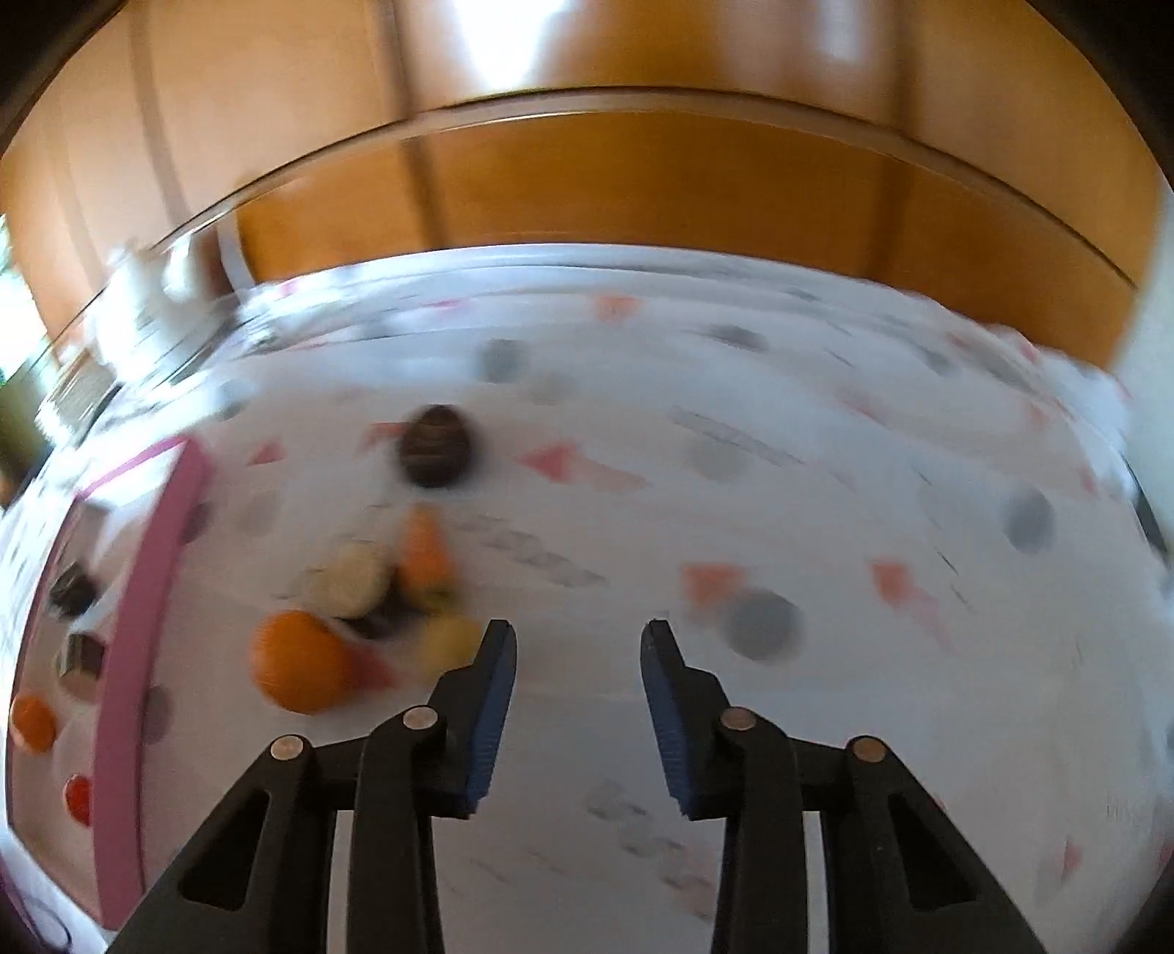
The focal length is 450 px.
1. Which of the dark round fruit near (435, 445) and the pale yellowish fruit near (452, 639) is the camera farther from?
Farther: the dark round fruit
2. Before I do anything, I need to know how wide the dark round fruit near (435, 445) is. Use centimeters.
I'd estimate 4.0 centimeters.
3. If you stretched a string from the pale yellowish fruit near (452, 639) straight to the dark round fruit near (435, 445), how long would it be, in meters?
approx 0.098 meters
